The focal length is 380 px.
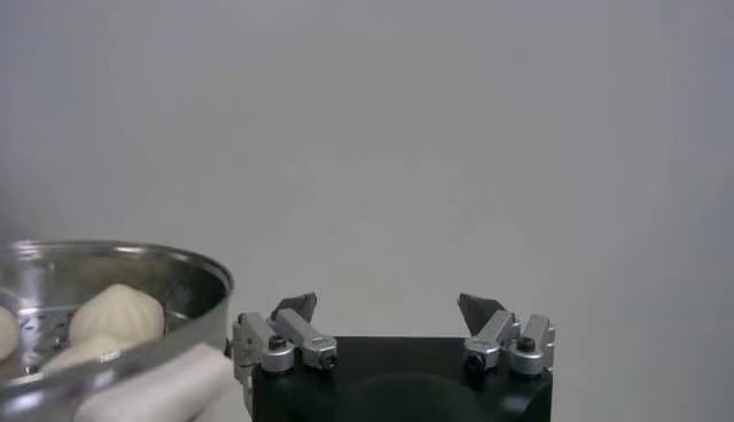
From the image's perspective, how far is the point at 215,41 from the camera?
24.70 inches

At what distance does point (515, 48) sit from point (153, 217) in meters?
0.670

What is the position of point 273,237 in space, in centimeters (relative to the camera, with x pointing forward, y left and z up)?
(60.9, 15.8, -4.1)

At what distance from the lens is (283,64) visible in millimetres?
579

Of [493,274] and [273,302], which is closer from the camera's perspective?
[493,274]

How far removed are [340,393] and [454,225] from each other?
0.389 metres

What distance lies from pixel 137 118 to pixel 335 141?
42.3 centimetres

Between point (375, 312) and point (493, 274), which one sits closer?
point (493, 274)

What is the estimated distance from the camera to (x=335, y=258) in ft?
1.865

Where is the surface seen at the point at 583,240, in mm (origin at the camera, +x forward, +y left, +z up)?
(441, -250, -33)

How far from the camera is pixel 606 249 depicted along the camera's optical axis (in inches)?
17.05

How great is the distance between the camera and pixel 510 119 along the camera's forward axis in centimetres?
46.1

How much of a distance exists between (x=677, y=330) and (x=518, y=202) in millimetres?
219

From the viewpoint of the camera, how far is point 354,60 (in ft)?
1.753

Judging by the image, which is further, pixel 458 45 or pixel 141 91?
pixel 141 91

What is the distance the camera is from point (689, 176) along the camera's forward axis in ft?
1.303

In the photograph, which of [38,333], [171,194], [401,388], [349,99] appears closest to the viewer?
[401,388]

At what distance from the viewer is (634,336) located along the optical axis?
42.9 cm

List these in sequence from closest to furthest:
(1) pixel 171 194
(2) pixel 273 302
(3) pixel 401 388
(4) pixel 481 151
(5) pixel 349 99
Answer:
(3) pixel 401 388 → (4) pixel 481 151 → (5) pixel 349 99 → (2) pixel 273 302 → (1) pixel 171 194

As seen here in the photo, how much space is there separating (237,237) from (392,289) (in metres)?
0.283

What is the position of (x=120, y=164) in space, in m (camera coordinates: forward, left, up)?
(0.726, 0.488, 0.094)

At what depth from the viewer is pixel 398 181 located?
52.3 centimetres

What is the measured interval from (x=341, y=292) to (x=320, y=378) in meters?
0.434
